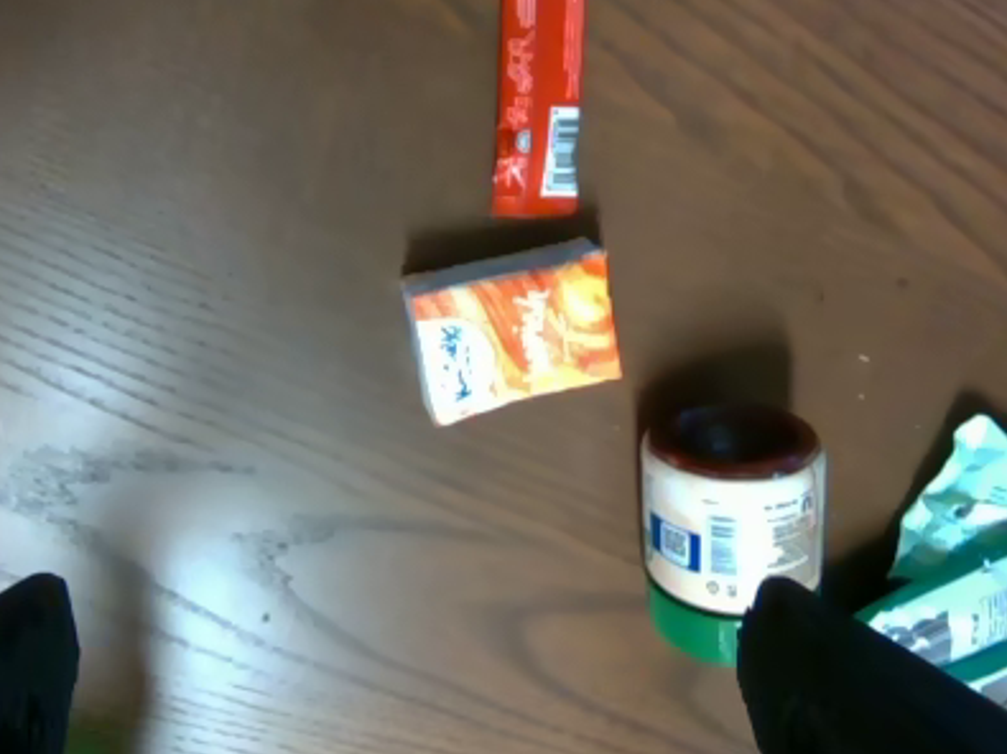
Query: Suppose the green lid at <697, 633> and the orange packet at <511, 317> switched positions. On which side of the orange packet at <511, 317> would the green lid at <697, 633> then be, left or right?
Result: Left.
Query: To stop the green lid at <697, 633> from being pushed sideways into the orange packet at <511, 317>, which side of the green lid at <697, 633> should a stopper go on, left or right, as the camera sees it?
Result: Left.
